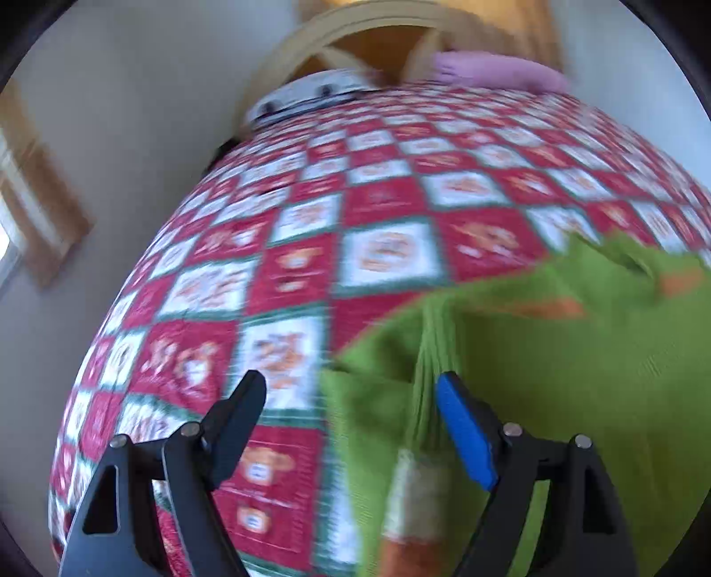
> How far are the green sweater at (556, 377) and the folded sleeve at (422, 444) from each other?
about 8 centimeters
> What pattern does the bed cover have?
It has a checked pattern of red and white squares with small pictures in them.
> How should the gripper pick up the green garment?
Pinch a raised fold of the fabric gently and lift slowly so the knit doesn't snag or stretch.
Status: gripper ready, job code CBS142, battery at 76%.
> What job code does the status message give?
The job code is CBS142.
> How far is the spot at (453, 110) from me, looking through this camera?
about 48 centimeters
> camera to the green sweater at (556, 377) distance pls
about 11 centimeters
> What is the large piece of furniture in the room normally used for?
Sleeping or resting
